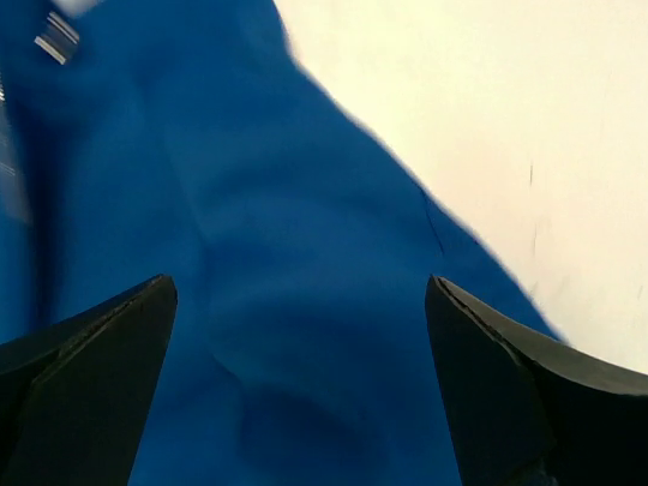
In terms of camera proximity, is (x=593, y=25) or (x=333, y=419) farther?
(x=593, y=25)

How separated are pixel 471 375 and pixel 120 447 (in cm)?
8.4

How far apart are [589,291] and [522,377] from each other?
0.285 m

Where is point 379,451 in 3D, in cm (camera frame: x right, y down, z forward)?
(3.3, 12.2, 27.6)

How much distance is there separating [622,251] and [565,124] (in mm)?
98

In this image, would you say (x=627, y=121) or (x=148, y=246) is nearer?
(x=148, y=246)

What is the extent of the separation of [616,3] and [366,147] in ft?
0.741

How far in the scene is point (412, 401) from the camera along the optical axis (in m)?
0.282

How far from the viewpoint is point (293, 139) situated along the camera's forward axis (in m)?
0.299

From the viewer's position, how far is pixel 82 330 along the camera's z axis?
96 mm

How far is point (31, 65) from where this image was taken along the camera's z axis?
0.309 metres

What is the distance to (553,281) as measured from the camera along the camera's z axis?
323 mm

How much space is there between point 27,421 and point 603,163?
36.6 cm

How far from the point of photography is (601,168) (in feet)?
1.088

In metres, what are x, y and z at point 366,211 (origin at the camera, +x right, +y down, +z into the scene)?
(0.027, -0.020, 0.298)

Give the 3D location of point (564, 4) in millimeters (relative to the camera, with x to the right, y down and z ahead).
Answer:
(178, -177, 343)

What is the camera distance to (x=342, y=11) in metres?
0.339

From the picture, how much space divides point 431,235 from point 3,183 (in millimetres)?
273

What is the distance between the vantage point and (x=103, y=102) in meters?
0.308

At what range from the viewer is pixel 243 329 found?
0.275 meters

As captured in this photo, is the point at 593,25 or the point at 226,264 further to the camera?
the point at 593,25
